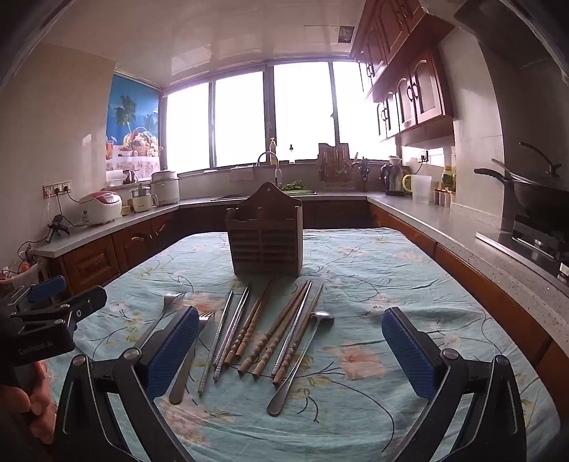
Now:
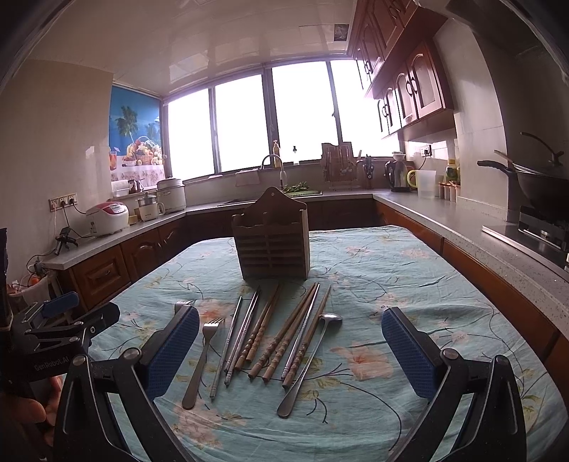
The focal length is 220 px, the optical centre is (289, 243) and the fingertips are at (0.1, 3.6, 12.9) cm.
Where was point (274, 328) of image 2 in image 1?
[265, 324]
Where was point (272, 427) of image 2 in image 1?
[262, 425]
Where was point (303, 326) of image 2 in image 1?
[295, 323]
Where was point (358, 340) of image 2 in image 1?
[350, 340]
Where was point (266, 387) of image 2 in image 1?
[256, 384]
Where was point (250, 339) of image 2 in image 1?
[240, 334]
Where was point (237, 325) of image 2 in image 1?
[227, 320]
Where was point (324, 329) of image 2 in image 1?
[316, 327]
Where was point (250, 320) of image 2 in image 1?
[241, 315]
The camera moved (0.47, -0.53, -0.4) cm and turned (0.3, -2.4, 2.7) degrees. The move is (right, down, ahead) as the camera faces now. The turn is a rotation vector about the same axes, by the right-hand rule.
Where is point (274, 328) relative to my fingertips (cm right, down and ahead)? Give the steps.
Match in image 1: (265, 324)
Lens distortion: small
Corrected for the turn = (265, 324) rotated by (-0.3, 2.4, -2.7) degrees = (278, 326)
Disparity in x = 278 - 274 = 4 px, too small to triangulate
Depth ≈ 29.7 cm
Right of the camera ≈ -2.1 cm
Down from the camera ≈ 12.2 cm
Offset = (right, down, depth) - fingertips = (-2.1, 12.2, 29.7) - (0.1, 3.6, 12.9) = (-2.2, 8.6, 16.8) cm
Would the fingertips close on that exact spot? no
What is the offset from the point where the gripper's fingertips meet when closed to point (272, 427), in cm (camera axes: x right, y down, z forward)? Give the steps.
Match in image 1: (262, 425)
Lens distortion: too large to triangulate
Depth ≈ 14.7 cm
Right of the camera ≈ -1.5 cm
Down from the camera ≈ 16.8 cm
Offset = (right, down, depth) - fingertips = (-1.5, 16.8, 14.7) - (0.1, 3.6, 12.9) = (-1.6, 13.2, 1.8) cm
Would the fingertips close on that exact spot? no
